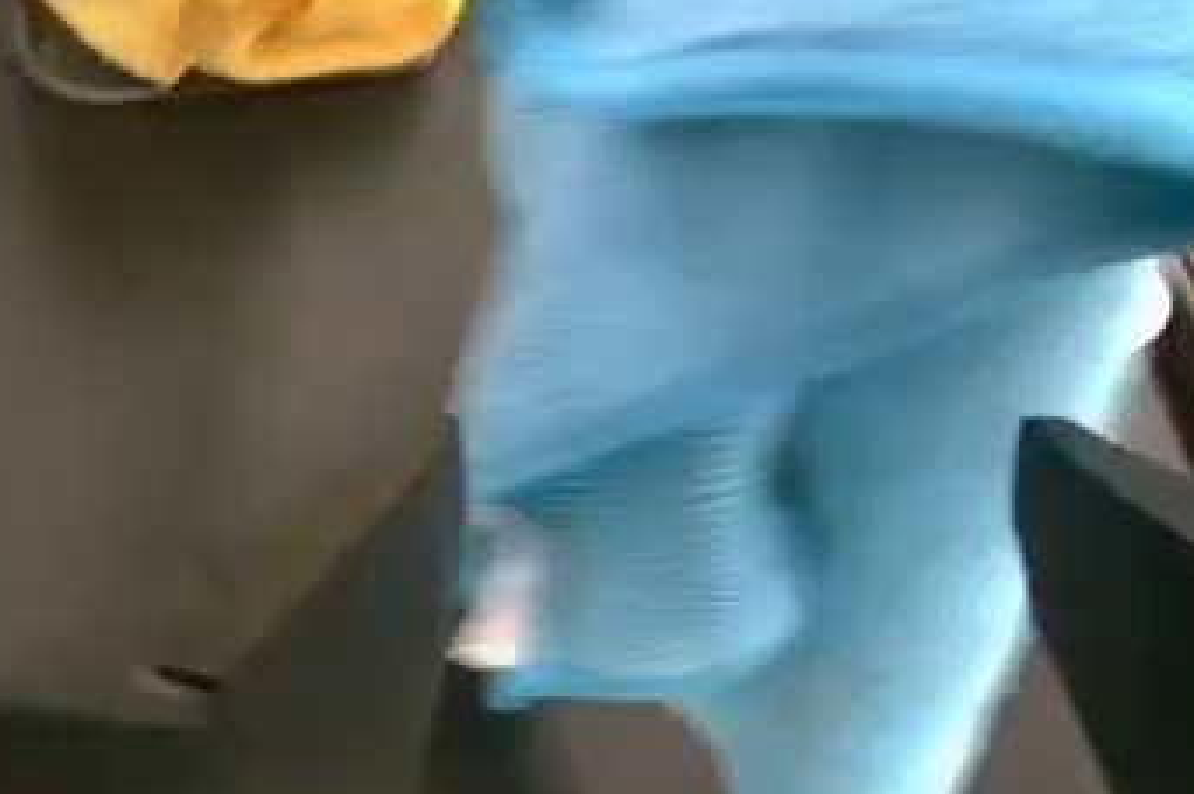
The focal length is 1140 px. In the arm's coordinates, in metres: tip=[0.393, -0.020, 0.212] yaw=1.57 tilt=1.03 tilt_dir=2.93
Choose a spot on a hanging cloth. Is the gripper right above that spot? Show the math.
Hanging cloth: pixel (912, 295)
Spot straight below the gripper: (615, 599)
Gap right in the image ≈ 0.012 m
Gap up in the image ≈ 0.011 m
Image right, in the arm's axes = (cos(yaw), sin(yaw)) = (cos(1.57), sin(1.57)) = (0.001, 1.000)
Image up, in the arm's axes = (-sin(yaw), cos(yaw)) = (-1.000, 0.001)
Move = gap right * image right + gap up * image up = 0.012 * (0.001, 1.000) + 0.011 * (-1.000, 0.001) = (-0.011, 0.012) m
Goal = tip + move = (0.393, -0.020) + (-0.011, 0.012) = (0.382, -0.008) m
Length of the move = sqrt((-0.011)^2 + 0.012^2) = 0.016 m
Lined up (within 0.02 m)? 0.016 < 0.02, so yes
